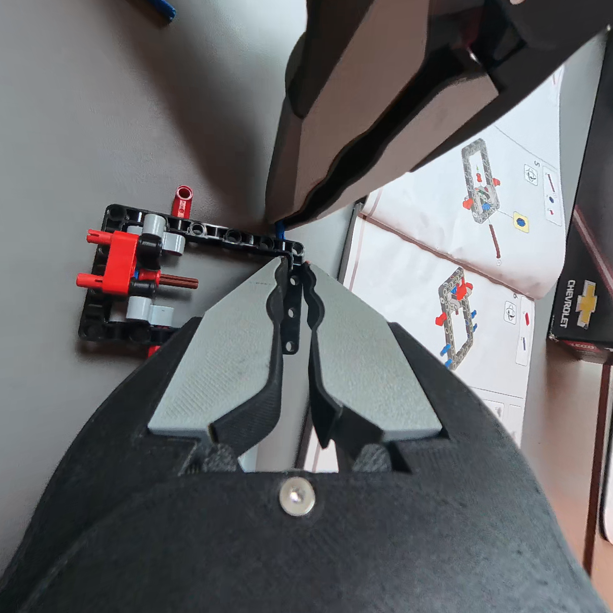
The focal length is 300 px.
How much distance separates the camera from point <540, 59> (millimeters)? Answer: 96
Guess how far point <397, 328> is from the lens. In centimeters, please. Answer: 9.4
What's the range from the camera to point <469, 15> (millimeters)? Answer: 94
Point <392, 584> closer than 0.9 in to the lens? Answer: No.
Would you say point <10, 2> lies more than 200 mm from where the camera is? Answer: No.
